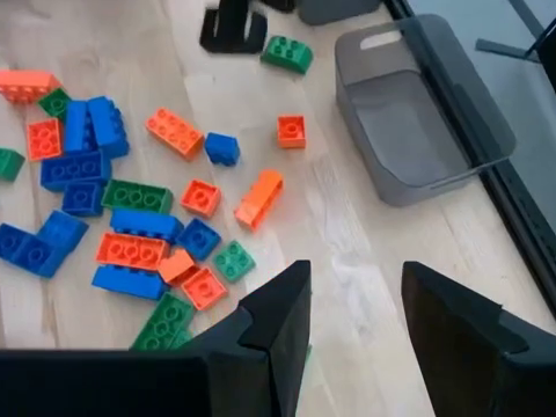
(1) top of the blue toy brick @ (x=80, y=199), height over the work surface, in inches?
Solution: 1 inch.
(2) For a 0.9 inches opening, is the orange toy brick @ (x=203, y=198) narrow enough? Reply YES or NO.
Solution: NO.
